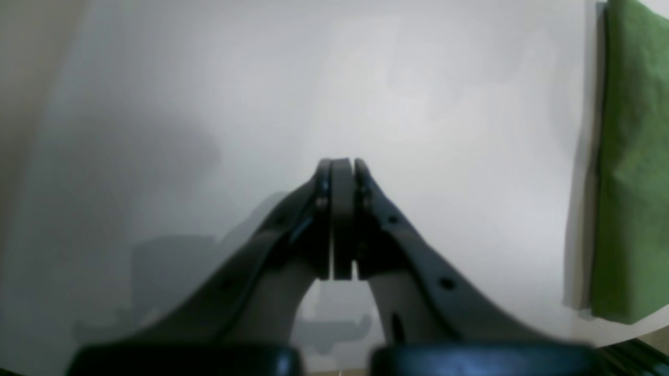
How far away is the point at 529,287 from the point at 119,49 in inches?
11.30

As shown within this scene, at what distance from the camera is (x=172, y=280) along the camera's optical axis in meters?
0.17

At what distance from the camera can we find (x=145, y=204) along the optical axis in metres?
0.17

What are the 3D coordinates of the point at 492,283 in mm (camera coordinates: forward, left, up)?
(182, -98, -60)

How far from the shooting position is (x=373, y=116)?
16.8 cm

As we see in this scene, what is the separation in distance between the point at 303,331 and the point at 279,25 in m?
0.18

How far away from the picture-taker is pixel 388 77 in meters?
0.17

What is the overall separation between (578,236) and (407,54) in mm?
162

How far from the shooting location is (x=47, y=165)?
16.2 centimetres

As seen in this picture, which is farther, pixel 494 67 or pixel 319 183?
pixel 494 67

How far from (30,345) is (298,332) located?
0.16 metres

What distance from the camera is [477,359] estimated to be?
3.7 centimetres

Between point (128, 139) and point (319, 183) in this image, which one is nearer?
point (319, 183)

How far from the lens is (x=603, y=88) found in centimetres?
17.8

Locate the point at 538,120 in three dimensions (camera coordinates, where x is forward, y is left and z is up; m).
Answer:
(0.178, -0.125, 0.045)

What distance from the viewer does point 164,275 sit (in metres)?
0.17

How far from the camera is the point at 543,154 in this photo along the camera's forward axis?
7.09 inches

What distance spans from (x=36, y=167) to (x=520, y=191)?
0.29 m

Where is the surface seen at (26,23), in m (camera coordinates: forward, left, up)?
(0.155, 0.176, 0.095)

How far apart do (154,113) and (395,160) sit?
14.3 centimetres
